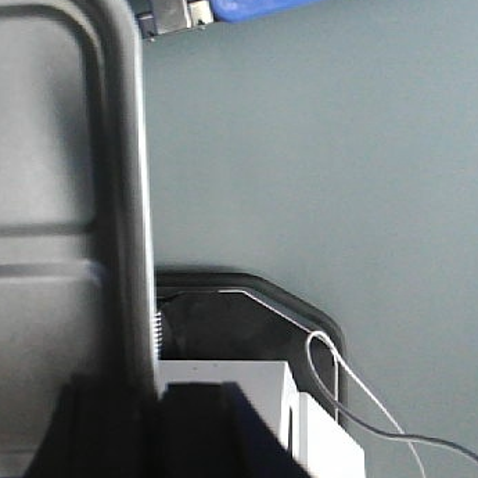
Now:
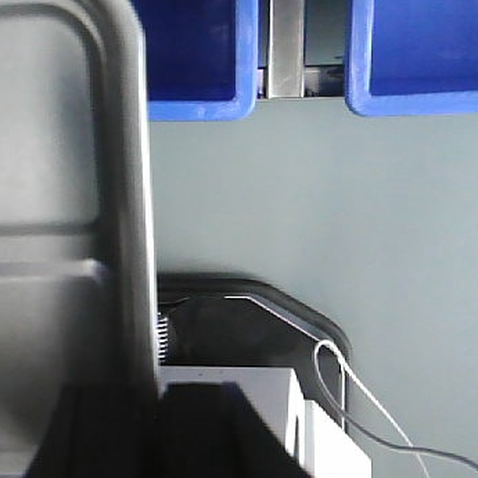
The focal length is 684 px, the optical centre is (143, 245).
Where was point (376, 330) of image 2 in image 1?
[367, 323]
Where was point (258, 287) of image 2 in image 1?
[250, 280]
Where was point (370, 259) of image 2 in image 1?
[360, 251]
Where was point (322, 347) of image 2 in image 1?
[314, 338]
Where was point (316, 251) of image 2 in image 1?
[305, 244]
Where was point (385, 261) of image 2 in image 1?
[376, 253]
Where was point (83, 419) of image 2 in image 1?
on the gripper
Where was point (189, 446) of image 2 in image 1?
on the gripper
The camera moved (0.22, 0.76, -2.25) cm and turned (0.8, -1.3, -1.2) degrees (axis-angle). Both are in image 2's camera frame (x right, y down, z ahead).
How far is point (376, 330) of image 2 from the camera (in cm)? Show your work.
Same point in image 1: (367, 323)
Lens distortion: small
Without the rotation = (367, 323) rotated by (-0.8, 1.3, 1.2) degrees = (383, 338)
Disparity in y = 338 - 330 = 8 px, too small to triangulate
Estimated depth ≈ 98.5 cm
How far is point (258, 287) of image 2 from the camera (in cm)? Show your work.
Same point in image 1: (250, 280)
Lens distortion: small
Without the rotation = (250, 280) rotated by (-0.8, 1.3, 1.2) degrees = (265, 292)
Disparity in x = 265 - 258 = 7 px, too small to triangulate
Estimated depth ≈ 105.5 cm
